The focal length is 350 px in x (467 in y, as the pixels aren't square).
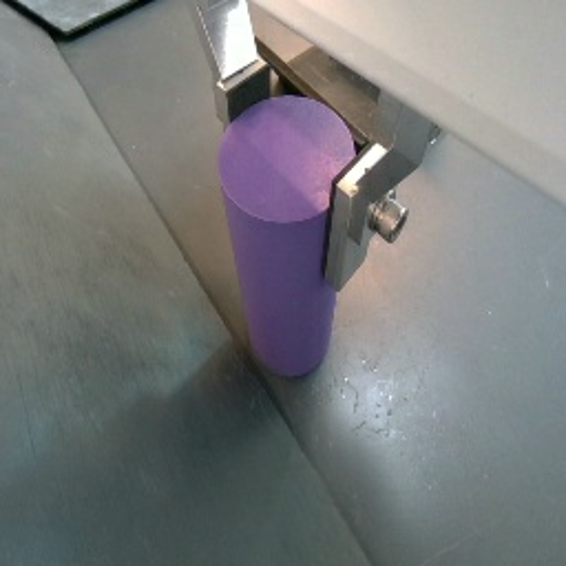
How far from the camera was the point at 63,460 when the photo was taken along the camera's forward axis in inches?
4.07

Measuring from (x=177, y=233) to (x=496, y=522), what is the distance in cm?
22.0

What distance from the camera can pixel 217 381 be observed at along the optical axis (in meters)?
0.16

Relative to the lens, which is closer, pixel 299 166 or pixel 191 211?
pixel 299 166

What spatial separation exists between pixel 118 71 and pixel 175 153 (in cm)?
11.1

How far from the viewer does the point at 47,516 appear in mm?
93

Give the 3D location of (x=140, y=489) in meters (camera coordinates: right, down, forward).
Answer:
(-0.044, 0.050, 0.111)

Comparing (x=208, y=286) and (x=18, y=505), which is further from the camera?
(x=208, y=286)

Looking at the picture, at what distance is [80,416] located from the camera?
0.12 meters

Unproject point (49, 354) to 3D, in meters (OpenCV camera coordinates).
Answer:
(-0.081, 0.019, 0.123)

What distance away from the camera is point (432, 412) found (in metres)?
0.18

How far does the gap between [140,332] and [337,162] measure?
101 millimetres

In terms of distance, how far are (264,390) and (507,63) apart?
6.27 inches

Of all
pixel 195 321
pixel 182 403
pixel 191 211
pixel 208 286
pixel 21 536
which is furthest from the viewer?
pixel 191 211

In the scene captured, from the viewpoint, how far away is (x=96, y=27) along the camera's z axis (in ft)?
1.17

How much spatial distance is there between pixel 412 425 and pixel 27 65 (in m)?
0.33

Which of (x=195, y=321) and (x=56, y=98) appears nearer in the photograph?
(x=195, y=321)

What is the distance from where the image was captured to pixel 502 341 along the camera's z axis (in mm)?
199

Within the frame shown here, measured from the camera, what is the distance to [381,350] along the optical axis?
0.20 metres

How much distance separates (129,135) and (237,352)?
185 millimetres

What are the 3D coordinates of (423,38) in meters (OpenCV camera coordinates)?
(0.029, -0.036, 0.067)

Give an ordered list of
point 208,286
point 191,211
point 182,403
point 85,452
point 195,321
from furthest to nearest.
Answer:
point 191,211 → point 208,286 → point 195,321 → point 182,403 → point 85,452

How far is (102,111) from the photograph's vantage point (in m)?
0.30
